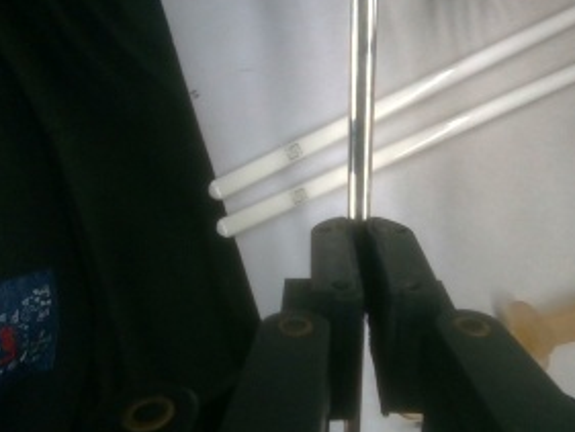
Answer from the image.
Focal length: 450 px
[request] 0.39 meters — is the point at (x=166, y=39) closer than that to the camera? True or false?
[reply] true
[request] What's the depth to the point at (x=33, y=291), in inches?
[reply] 7.7 inches
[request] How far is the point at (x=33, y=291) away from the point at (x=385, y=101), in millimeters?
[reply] 164 millimeters
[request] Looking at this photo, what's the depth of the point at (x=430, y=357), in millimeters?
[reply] 69 millimeters
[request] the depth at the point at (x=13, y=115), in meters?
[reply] 0.205 meters
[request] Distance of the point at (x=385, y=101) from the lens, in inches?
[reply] 6.1 inches
